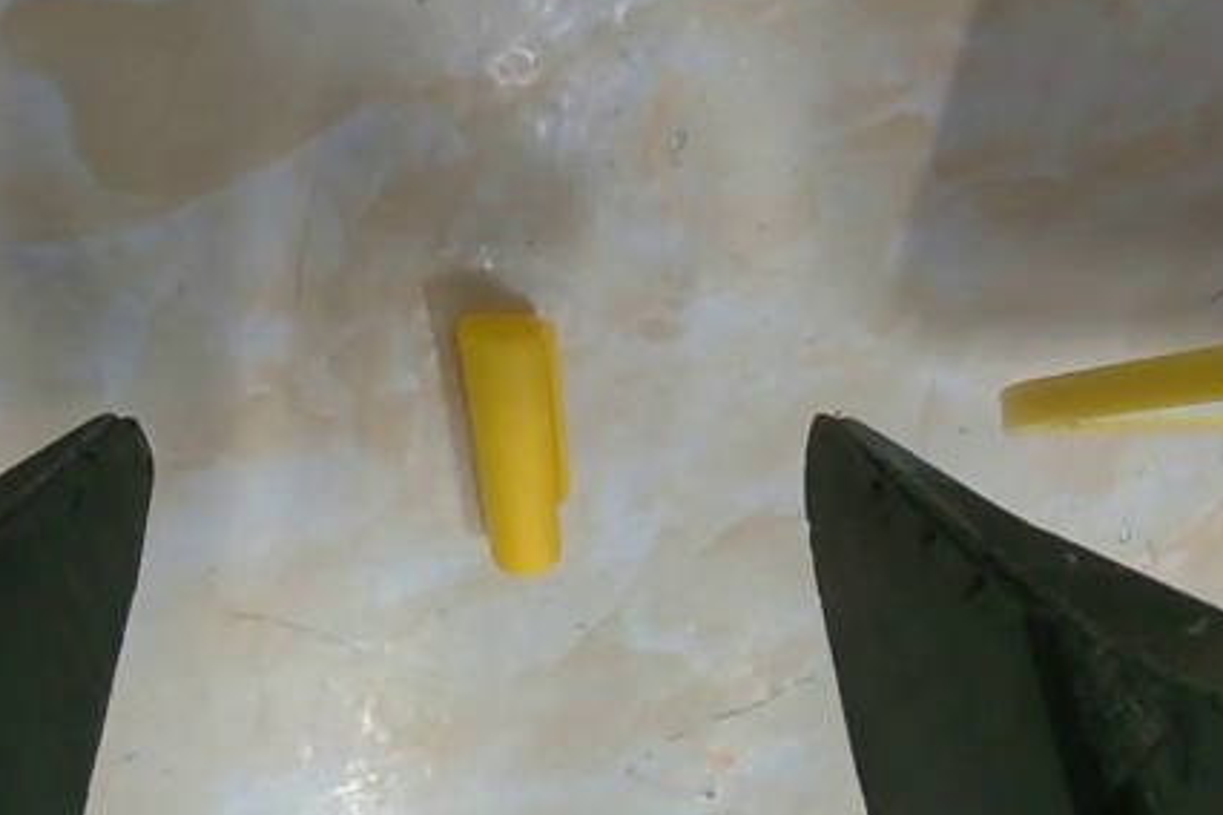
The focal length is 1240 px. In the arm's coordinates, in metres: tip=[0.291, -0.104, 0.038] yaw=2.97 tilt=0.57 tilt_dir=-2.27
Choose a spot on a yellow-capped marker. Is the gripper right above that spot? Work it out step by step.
Yellow-capped marker: at (509, 342)
Going straight down, the gripper lands at: (412, 354)
Gap right in the picture ≈ 0.011 m
Gap up in the picture ≈ 0.004 m
Picture right, in the arm's axes = (cos(yaw), sin(yaw)) = (cos(2.97), sin(2.97)) = (-0.985, 0.171)
Picture up, in the arm's axes = (-sin(yaw), cos(yaw)) = (-0.171, -0.985)
Move = gap right × picture right + gap up × picture up = 0.011 × (-0.985, 0.171) + 0.004 × (-0.171, -0.985) = (-0.012, -0.002) m
New position = tip + move = (0.291, -0.104) + (-0.012, -0.002) = (0.279, -0.106) m
Length of the move = √((-0.012)² + (-0.002)²) = 0.012 m
Lined up (within 0.02 m)? 0.012 < 0.02, so yes
